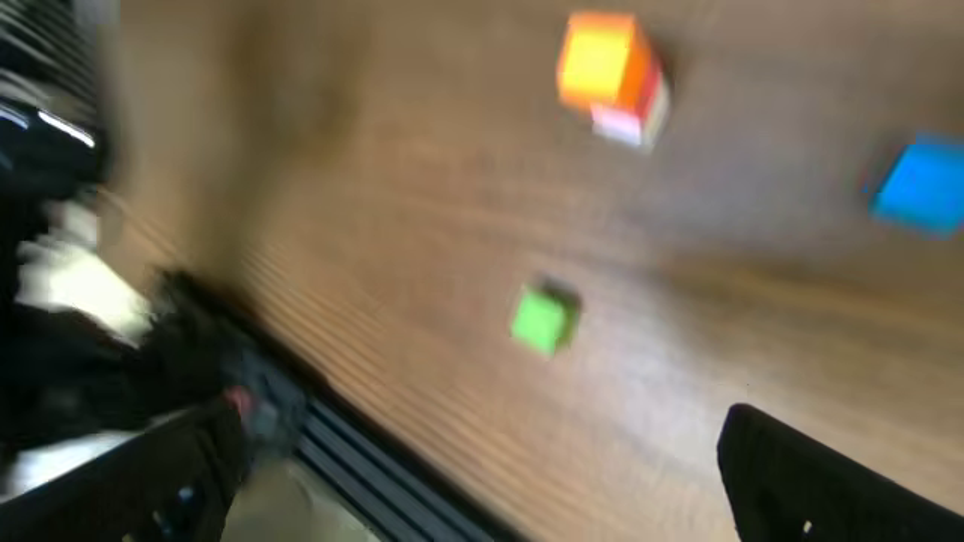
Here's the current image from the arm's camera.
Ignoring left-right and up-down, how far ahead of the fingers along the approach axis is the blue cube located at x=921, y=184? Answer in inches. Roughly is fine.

~4in

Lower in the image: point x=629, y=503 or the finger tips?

Point x=629, y=503

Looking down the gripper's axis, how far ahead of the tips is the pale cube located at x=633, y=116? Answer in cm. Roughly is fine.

~15cm

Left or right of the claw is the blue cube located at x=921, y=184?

Right

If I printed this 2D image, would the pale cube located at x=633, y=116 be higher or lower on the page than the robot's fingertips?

Higher

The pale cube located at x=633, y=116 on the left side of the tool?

No

